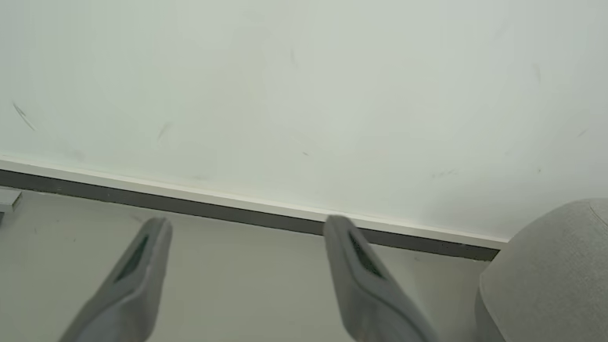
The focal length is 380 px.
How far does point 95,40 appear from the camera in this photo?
0.608m

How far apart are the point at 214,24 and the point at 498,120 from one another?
0.555 m

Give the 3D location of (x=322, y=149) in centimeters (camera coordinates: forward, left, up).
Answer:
(77.7, -3.5, 4.3)

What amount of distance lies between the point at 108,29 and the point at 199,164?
29.4 centimetres

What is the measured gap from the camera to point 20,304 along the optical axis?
52.5 cm

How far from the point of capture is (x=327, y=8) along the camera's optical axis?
64.0cm

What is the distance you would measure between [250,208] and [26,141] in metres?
0.472

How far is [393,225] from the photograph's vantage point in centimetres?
89.0

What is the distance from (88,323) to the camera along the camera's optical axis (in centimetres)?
6.7

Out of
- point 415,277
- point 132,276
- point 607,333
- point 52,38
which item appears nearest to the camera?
point 132,276

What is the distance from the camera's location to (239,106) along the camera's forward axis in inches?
27.84

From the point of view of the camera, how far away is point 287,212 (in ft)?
2.729

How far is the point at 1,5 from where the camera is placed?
0.555 m

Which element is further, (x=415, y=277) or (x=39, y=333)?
(x=415, y=277)

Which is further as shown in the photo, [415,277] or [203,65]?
[415,277]

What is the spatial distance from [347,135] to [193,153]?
0.302 metres

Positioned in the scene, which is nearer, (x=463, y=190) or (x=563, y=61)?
(x=563, y=61)

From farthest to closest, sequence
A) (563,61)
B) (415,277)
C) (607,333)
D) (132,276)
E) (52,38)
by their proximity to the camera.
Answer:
(415,277) → (563,61) → (52,38) → (607,333) → (132,276)

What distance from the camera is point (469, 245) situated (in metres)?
0.950

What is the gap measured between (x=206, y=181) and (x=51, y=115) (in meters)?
0.325

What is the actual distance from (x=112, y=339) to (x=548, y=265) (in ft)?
2.208

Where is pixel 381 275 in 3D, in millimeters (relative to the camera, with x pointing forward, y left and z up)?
(86, -17, -23)

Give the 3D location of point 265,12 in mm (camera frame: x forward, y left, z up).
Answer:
(629, 63, 254)
